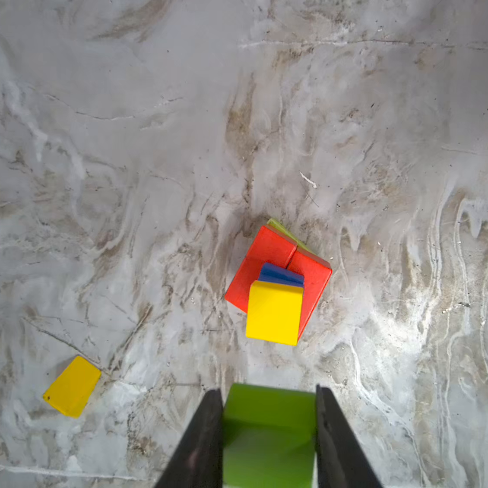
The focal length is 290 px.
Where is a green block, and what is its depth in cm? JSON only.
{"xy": [267, 415], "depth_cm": 9.0}
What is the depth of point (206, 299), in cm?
26.8
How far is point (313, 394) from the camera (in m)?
0.097
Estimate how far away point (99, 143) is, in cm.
26.6
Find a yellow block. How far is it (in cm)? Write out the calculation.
Location: (68, 391)
Endpoints: (59, 376), (89, 397)
Apparent size = sqrt((89 - 59)^2 + (397 - 376)^2) = 37 px
Actual size: about 3.4 cm
Depth = focal length * actual size / apparent size = 290 * 3.4 / 37 = 26.6 cm
